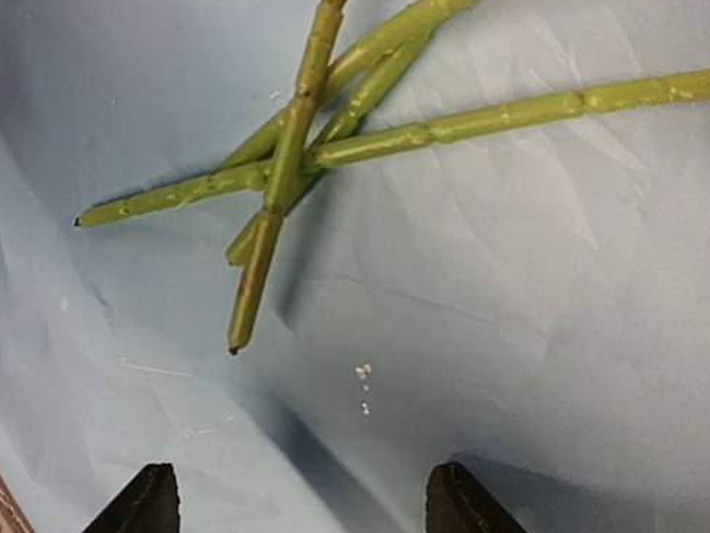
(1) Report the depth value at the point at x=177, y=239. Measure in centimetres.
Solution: 11.6 centimetres
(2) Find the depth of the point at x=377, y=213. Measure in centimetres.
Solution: 9.5 centimetres
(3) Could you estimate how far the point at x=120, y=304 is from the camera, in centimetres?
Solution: 12.7 centimetres
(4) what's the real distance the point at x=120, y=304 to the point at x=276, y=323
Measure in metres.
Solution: 0.051 metres
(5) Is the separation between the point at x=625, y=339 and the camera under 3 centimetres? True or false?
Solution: False
